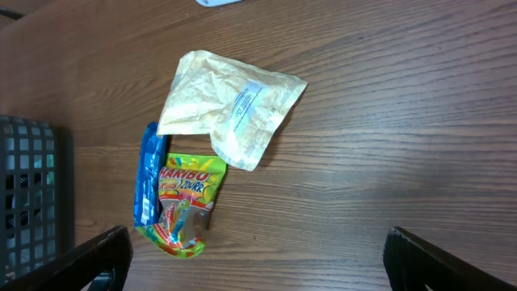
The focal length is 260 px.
L/R offset from the gripper to the barcode at pixel <146, 200>: 195 mm to the left
sideways move to the packet at pixel <230, 101>: 37 mm to the left
forward fingertip travel left to the packet at pixel <230, 101>: 282 mm
